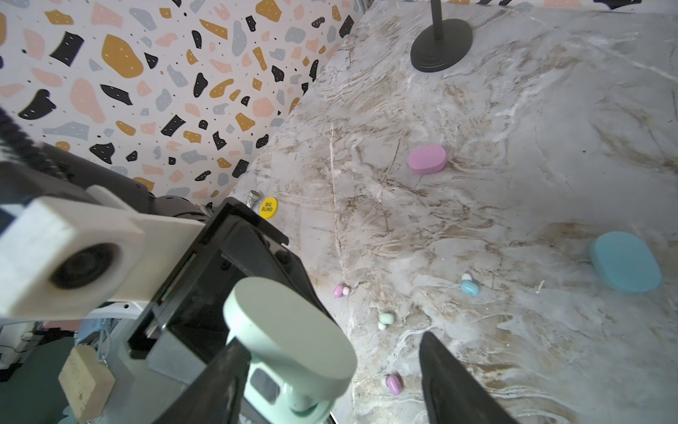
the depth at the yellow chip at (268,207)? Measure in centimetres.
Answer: 55.1 centimetres.
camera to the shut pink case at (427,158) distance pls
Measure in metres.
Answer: 0.390 metres.
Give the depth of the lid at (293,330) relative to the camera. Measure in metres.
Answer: 0.090 metres.
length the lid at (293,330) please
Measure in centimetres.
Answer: 5.4 centimetres.
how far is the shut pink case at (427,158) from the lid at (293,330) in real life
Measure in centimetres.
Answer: 36.5 centimetres.
